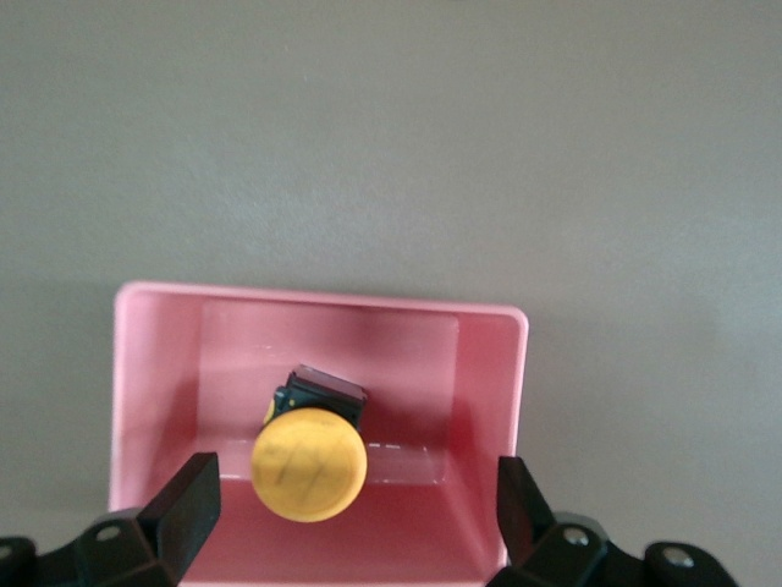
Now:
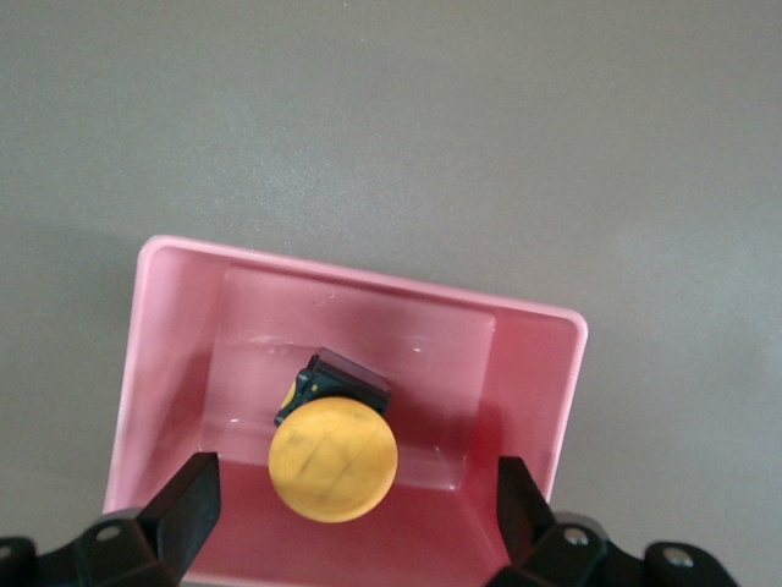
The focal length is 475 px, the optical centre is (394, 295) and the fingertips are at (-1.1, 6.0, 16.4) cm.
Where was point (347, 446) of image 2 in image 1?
[318, 452]
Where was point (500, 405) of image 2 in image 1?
[469, 400]
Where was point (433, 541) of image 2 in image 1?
[419, 533]
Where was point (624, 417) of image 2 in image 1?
[593, 398]
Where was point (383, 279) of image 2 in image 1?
[348, 298]
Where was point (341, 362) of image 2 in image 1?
[317, 376]
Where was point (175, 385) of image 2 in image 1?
[164, 413]
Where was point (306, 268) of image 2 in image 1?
[275, 296]
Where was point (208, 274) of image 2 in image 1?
[185, 310]
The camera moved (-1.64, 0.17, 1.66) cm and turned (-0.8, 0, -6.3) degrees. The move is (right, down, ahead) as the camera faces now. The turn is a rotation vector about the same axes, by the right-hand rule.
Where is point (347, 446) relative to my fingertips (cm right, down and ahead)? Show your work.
In image 1: (318, 452)
Lens distortion: small
Without the rotation = (318, 452) rotated by (0.8, 0, 6.3) degrees = (302, 435)
Parallax in x = 302 - 347 = -45 px
Pixels from centre = 302 - 394 = -92 px
Depth = (focal length * move right - pixels from centre * move ahead) / parallax = (475 * (-1.64) - (-92) * 1.66) / (-45) = (-779 - (-152.72)) / (-45) = -626.28 / (-45) = 13.9 cm
Right of the camera = (x - centre x) * depth / focal length = (347 - 394) * 13.9 / 475 = -1.4 cm
Down from the camera = (y - centre y) * depth / focal length = (446 - 295) * 13.9 / 475 = 4.4 cm
Offset = (right, down, depth) - fingertips = (-1.4, 4.4, 13.9) - (-1.1, 6.0, 16.4) = (-0.3, -1.6, -2.5) cm
Would the fingertips close on that exact spot? maybe
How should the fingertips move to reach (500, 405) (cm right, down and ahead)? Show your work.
In image 1: (469, 400)
Lens distortion: small
Without the rotation = (469, 400) rotated by (0.8, 0, 6.3) degrees = (457, 401)
Parallax in x = 457 - 500 = -43 px
Pixels from centre = 457 - 394 = 63 px
Depth = (focal length * move right - pixels from centre * move ahead) / parallax = (475 * (-1.64) - 63 * 1.66) / (-43) = (-779 - 104.58) / (-43) = -883.58 / (-43) = 20.5 cm
Right of the camera = (x - centre x) * depth / focal length = (500 - 394) * 20.5 / 475 = 4.6 cm
Down from the camera = (y - centre y) * depth / focal length = (405 - 295) * 20.5 / 475 = 4.7 cm
Offset = (right, down, depth) - fingertips = (4.6, 4.7, 20.5) - (-1.1, 6.0, 16.4) = (5.7, -1.3, 4.1) cm
Would the fingertips close on that exact spot? no
